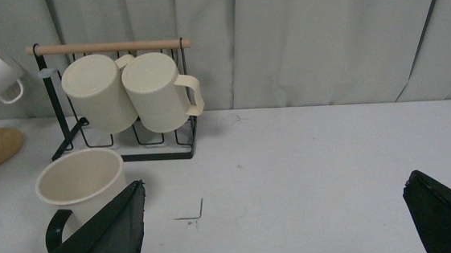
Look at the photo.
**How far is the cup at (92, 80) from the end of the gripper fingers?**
The fingertips are 37.9 centimeters from the cup at (92, 80).

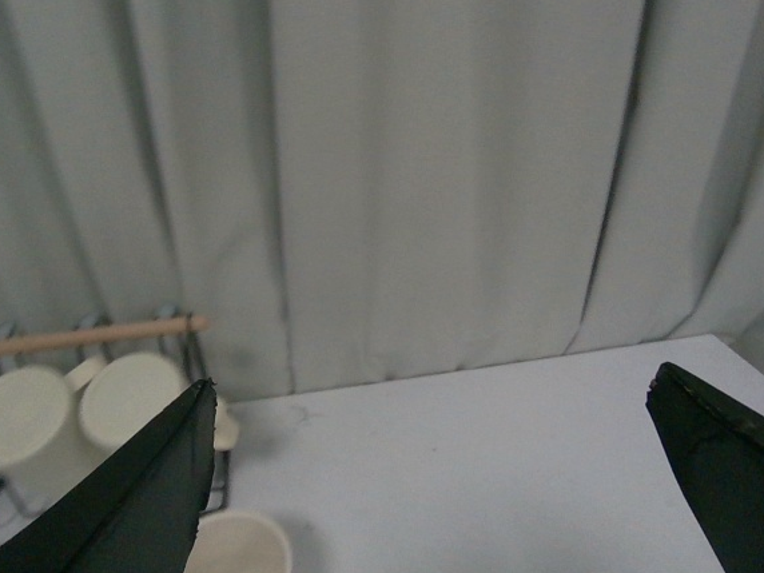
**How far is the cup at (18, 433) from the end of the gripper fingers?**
The fingertips are 38.5 centimeters from the cup at (18, 433).

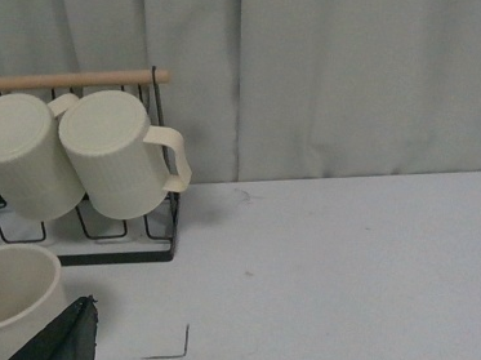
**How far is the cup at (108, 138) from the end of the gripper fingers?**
The fingertips are 34.3 centimeters from the cup at (108, 138).

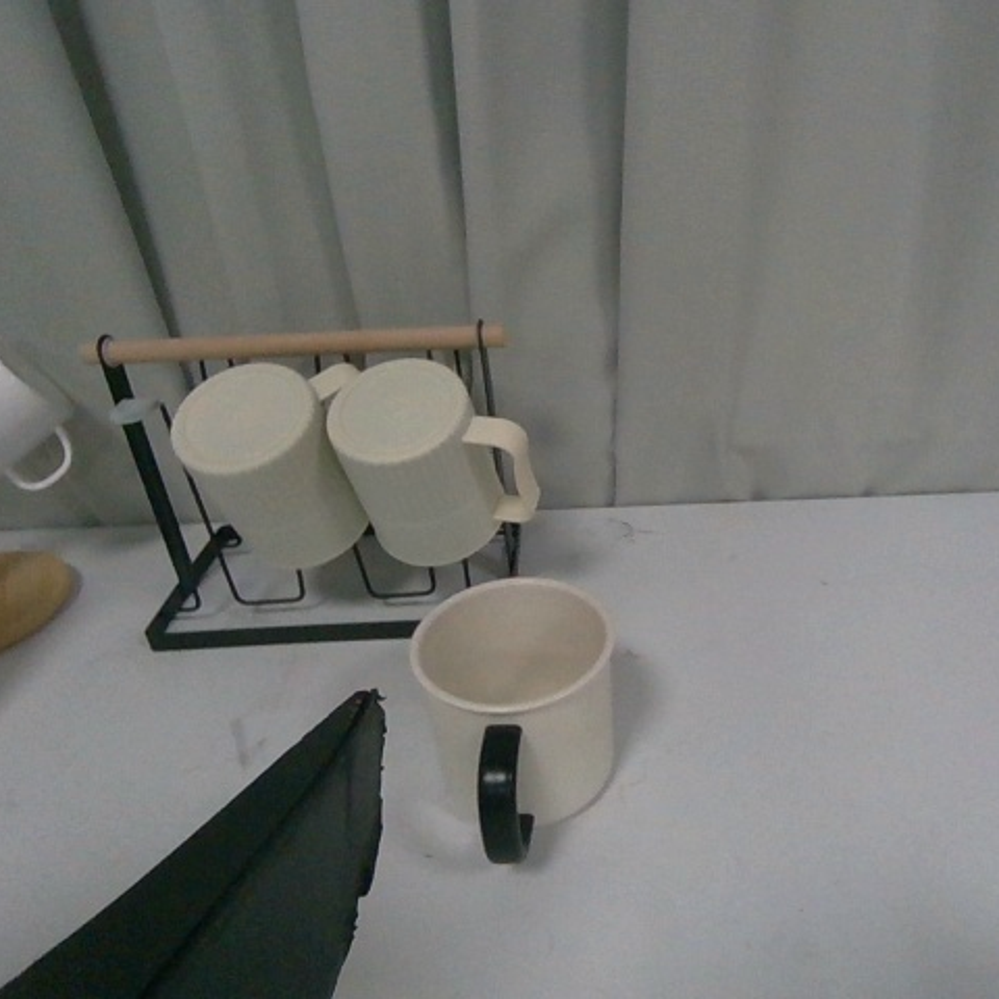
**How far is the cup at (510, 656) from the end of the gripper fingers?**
The fingertips are 35.8 centimeters from the cup at (510, 656).

